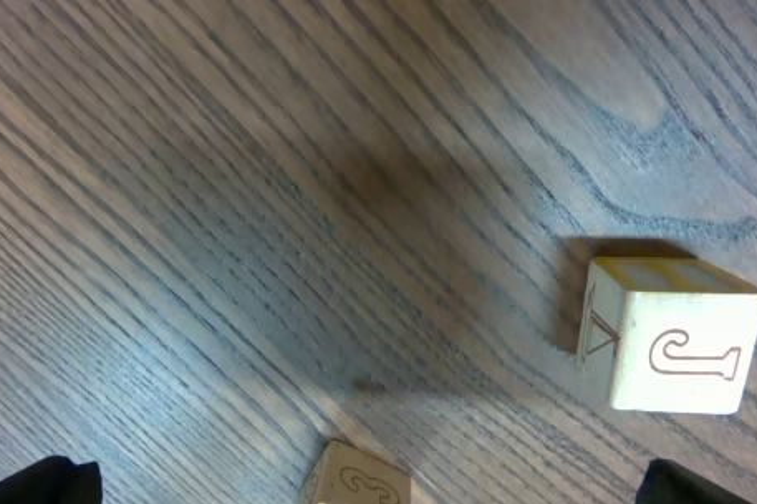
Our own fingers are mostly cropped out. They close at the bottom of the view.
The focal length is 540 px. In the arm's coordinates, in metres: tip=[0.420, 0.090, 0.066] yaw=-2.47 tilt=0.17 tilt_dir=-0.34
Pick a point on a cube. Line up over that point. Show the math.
Cube: at (673, 314)
Where the gripper would land: (365, 336)
Gap right in the picture ≈ 0.072 m
Gap up in the picture ≈ 0.021 m
Picture right, in the arm's axes = (cos(yaw), sin(yaw)) = (cos(-2.47), sin(-2.47)) = (-0.783, -0.622)
Picture up, in the arm's axes = (-sin(yaw), cos(yaw)) = (0.622, -0.783)
Move = gap right * picture right + gap up * picture up = 0.072 * (-0.783, -0.622) + 0.021 * (0.622, -0.783) = (-0.043, -0.061) m
Goal = tip + move = (0.420, 0.090) + (-0.043, -0.061) = (0.377, 0.029) m
Distance to move = sqrt((-0.043)^2 + (-0.061)^2) = 0.075 m
Lined up before moving (within 0.02 m)? 0.075 >= 0.02, so no
